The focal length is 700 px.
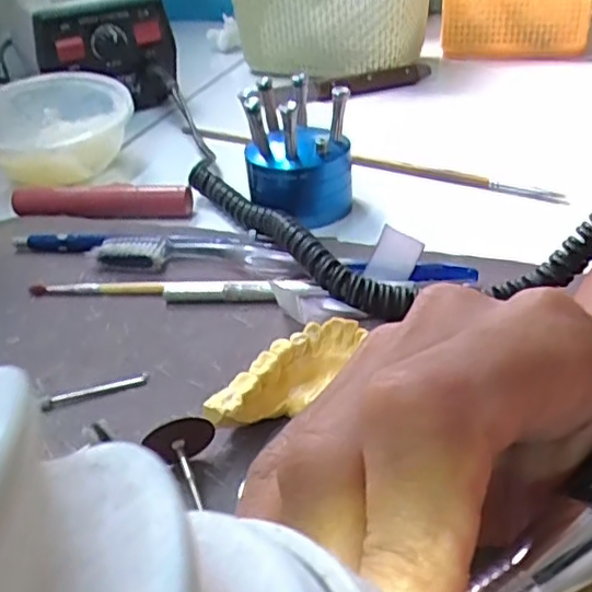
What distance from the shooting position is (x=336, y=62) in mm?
596

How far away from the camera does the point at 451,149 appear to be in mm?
658

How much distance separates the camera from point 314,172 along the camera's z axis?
371mm

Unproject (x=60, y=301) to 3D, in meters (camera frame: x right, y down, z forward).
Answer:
(-0.112, 0.003, 0.339)

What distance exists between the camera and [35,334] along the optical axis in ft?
1.069

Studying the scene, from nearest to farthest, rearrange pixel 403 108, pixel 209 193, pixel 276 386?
pixel 276 386 → pixel 209 193 → pixel 403 108

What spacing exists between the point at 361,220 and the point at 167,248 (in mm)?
113

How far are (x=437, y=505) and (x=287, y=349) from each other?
159mm

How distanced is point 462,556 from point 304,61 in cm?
55.5

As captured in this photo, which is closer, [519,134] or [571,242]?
[571,242]

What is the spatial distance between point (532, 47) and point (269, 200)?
13.66 inches

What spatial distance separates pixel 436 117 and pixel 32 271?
1.198 ft

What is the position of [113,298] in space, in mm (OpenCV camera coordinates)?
(-87, 1, 337)

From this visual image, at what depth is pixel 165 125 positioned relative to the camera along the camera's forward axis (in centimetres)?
54.0

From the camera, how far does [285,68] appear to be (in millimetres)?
619

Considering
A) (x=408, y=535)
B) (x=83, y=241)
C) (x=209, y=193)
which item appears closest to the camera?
(x=408, y=535)

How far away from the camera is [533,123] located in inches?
25.07

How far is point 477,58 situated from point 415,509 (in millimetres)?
572

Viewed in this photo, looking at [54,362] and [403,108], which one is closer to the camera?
[54,362]

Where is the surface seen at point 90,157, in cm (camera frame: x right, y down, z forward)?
(-13.0, -8.8, 45.3)

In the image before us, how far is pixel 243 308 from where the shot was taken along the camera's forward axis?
0.323 metres

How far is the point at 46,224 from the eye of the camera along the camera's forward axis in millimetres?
408

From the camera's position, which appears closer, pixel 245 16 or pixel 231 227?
pixel 231 227
